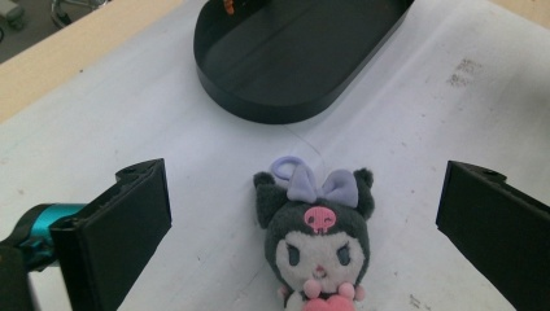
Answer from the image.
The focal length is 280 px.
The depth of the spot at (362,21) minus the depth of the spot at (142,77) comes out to 0.058 m.
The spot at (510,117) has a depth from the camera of 0.279 m.
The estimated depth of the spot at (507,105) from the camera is 0.286 m.
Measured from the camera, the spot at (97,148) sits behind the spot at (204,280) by 0.036 m.
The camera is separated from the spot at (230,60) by 0.279 m.
